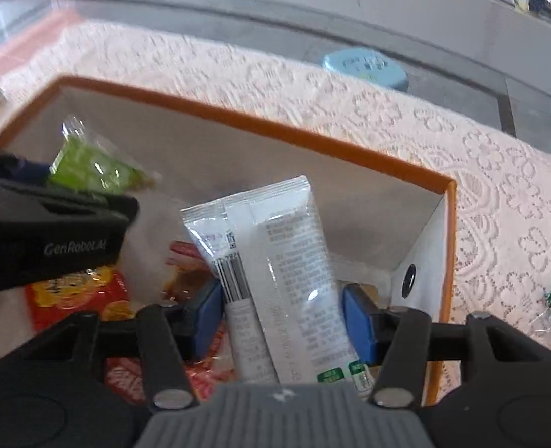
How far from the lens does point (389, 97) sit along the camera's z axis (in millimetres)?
427

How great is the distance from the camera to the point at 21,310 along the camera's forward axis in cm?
24.3

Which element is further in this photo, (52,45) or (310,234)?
(52,45)

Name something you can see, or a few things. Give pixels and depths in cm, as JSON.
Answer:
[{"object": "long white snack pouch", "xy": [275, 260], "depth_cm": 13.8}]

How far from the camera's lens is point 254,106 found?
1.315 ft

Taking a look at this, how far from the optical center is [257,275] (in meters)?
0.136

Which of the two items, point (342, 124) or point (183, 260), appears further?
point (342, 124)

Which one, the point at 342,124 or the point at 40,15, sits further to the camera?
the point at 40,15

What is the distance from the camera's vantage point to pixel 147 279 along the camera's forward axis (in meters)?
0.264

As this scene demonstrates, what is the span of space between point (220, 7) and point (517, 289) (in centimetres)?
158.5

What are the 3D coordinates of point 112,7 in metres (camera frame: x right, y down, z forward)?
(-0.791, -1.016, 1.459)

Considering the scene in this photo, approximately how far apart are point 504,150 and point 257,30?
1197 mm

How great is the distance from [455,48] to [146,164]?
1512 mm

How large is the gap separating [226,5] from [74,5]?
85.6cm

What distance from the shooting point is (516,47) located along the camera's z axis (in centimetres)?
118.4

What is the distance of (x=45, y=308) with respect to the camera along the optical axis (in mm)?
224

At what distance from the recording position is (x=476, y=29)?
1216 millimetres

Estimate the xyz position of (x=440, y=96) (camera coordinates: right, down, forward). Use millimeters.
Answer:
(565, -429, 1146)
